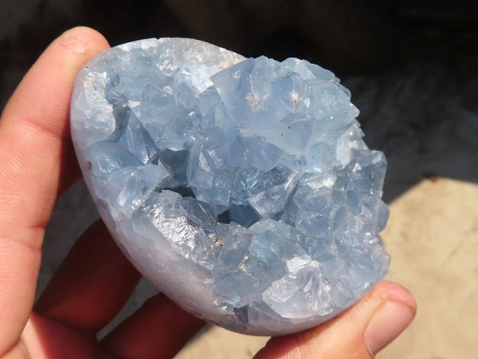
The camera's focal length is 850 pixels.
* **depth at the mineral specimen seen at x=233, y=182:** 185 millimetres
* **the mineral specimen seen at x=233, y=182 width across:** 59 millimetres
